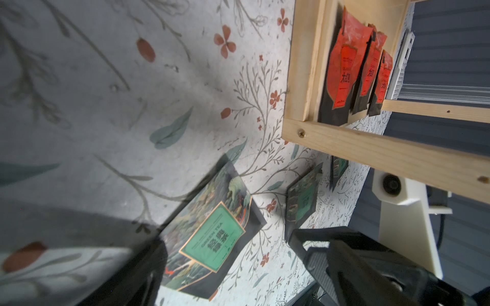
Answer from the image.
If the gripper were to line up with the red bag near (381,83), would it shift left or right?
right
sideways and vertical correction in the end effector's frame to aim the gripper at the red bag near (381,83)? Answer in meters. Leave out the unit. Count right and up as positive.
(0.217, 0.058)
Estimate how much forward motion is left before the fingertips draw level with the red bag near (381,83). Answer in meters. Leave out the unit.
0.225
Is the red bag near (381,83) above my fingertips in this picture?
yes
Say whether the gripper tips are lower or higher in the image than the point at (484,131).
lower
